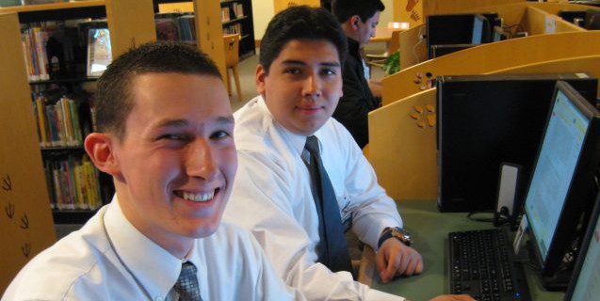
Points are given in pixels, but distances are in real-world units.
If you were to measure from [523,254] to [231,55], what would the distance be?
234 inches

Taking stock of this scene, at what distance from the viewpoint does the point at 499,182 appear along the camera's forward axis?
6.17 feet

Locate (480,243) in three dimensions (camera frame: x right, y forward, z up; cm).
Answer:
(51, 170, -26)

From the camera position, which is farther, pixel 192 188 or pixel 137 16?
pixel 137 16

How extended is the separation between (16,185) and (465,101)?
2.31 metres

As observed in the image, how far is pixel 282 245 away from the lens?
1.56 meters

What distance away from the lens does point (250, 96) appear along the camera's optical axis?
299 inches

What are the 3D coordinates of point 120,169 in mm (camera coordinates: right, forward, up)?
(-302, 1018, -32)

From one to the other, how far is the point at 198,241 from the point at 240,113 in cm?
74

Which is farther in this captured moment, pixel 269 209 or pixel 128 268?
pixel 269 209

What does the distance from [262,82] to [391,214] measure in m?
0.59

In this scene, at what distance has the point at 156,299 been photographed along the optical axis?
1.04 m

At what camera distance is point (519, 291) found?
1415mm

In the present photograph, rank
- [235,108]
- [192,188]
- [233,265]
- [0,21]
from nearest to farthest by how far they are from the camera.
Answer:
[192,188]
[233,265]
[0,21]
[235,108]

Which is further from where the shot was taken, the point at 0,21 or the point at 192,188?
the point at 0,21

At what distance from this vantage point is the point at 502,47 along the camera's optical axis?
9.48ft

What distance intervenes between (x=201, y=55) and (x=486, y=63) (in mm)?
2127

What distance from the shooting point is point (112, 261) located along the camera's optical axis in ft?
3.28

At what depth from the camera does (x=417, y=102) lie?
2102mm

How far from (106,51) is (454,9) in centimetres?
298

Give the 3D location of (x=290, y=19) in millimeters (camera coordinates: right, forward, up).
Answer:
(-28, 1824, 396)

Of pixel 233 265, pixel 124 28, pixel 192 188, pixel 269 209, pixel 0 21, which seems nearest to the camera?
pixel 192 188

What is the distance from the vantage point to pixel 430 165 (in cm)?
217
